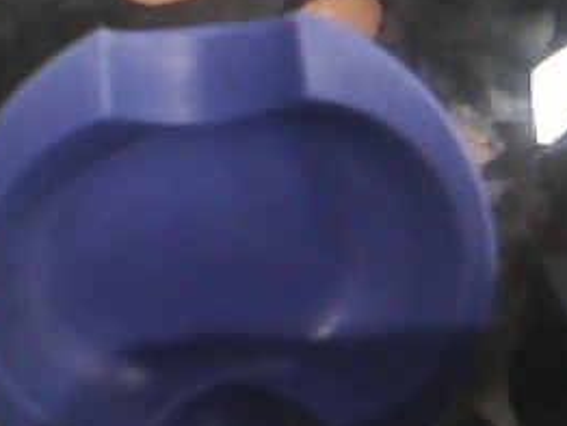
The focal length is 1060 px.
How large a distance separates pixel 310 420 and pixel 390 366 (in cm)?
1.1

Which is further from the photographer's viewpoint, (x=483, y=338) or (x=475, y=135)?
(x=475, y=135)

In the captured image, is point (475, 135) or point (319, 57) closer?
point (319, 57)

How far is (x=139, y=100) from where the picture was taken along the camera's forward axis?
0.114 metres

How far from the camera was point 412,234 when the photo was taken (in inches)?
4.87

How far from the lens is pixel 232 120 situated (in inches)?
4.59

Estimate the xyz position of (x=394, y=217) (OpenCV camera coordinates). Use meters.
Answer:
(0.013, 0.000, 0.123)

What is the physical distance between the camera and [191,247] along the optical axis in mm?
122

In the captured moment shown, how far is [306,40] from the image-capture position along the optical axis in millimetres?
114

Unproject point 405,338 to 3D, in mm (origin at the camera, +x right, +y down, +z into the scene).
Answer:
(14, 14, 126)

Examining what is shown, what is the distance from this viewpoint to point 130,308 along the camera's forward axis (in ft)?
0.400

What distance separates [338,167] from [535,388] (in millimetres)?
31

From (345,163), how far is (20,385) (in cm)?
4.3

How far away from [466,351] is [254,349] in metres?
0.024

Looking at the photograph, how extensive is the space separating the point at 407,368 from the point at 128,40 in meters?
0.049

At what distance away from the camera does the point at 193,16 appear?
0.238m

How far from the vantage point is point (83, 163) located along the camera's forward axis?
11.5cm

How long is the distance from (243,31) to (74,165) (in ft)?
0.078

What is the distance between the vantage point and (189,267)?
0.401ft

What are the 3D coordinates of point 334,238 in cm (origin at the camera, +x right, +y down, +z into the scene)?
(0.6, 0.3, 12.4)
